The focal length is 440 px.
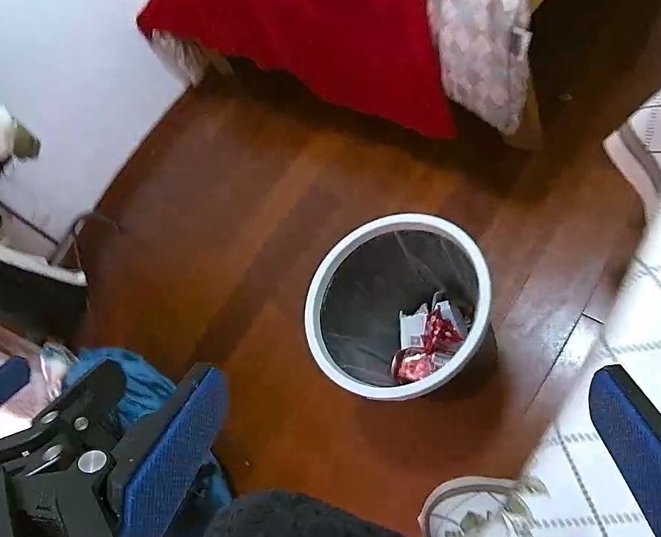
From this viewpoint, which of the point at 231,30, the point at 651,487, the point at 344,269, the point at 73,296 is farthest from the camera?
the point at 231,30

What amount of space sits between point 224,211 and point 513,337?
857 mm

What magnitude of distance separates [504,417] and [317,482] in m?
0.358

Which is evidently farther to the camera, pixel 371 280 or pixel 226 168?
pixel 226 168

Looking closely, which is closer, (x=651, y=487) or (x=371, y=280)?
(x=651, y=487)

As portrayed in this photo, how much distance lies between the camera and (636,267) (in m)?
0.255

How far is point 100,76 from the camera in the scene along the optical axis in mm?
1421

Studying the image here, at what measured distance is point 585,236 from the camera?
0.685 metres

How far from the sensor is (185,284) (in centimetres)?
117.0

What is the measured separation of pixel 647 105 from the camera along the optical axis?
0.378 metres

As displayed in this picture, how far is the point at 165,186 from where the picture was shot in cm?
145.4

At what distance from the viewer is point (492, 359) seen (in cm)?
68.3

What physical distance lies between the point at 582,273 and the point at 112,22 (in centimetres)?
173.9

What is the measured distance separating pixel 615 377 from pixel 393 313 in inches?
24.40

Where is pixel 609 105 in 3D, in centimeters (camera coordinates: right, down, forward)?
(59.6, -35.6, 76.3)

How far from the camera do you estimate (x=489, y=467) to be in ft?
1.999

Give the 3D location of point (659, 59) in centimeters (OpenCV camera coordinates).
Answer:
(76.7, -50.1, 73.7)

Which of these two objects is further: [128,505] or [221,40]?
[221,40]

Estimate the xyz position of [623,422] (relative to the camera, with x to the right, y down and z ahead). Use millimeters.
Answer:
(65, 37, 79)

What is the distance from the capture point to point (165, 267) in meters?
1.247

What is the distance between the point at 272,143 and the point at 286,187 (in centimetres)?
20.2

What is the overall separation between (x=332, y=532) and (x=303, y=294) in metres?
0.657

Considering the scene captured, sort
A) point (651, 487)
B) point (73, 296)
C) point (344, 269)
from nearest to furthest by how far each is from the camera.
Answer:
point (651, 487) → point (344, 269) → point (73, 296)
